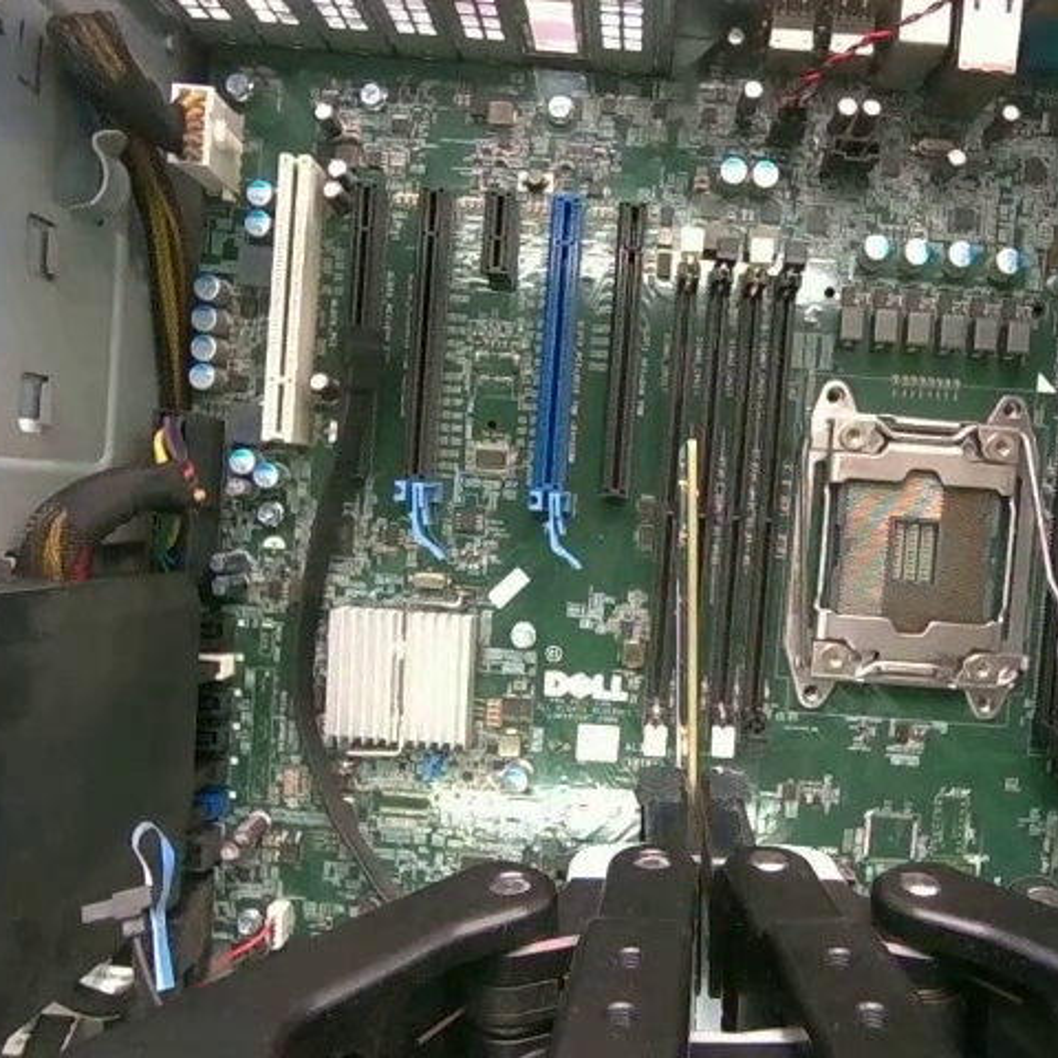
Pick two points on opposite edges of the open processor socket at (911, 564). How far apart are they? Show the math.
Physical size ≈ 8.3 cm
Edge pixels: (904, 683), (920, 419)
Apparent size = sqrt((920 - 904)^2 + (683 - 419)^2) = 264 px
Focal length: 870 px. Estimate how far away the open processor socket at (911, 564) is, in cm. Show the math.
Distance = focal length * physical size / apparent size = 870 * 8.3 / 264 = 27.4 cm
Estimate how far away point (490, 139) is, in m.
0.27
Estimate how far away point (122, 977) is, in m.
0.23
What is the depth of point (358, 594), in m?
0.28
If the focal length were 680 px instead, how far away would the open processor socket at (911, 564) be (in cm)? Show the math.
Distance = focal length * physical size / apparent size = 680 * 8.3 / 264 = 21.4 cm
